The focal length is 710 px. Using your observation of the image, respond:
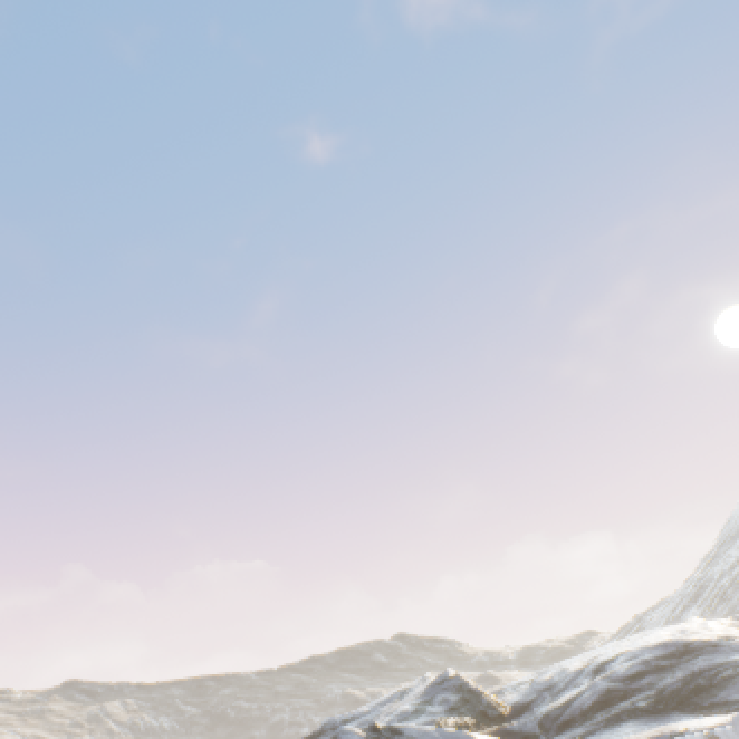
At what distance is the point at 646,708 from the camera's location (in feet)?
82.0

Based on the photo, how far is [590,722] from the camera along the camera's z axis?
24829 mm

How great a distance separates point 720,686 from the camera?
25377 mm

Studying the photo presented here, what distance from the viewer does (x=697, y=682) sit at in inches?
1011

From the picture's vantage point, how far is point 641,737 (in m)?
20.7

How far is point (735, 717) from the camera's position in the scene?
12.7 meters

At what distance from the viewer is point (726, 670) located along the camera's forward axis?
25966mm
